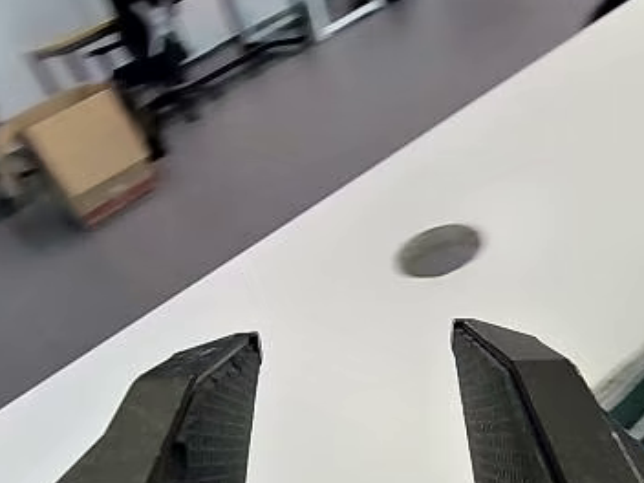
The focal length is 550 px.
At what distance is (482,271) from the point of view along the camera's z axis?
1.048 ft

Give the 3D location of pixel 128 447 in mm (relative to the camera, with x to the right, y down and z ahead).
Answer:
(-22, 24, 61)

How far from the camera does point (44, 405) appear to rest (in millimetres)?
358

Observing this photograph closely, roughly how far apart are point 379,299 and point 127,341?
0.188 m

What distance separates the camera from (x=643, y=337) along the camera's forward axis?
235 millimetres

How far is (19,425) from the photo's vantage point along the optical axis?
349 millimetres

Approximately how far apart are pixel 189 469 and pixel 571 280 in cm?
26.3

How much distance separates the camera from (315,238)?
1.383ft

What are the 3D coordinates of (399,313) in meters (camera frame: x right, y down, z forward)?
(0.045, 0.041, 0.312)

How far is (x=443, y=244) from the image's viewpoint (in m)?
0.356

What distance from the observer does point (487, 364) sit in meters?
0.079

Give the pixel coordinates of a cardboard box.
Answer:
(83, 152)

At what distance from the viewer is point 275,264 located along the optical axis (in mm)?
409
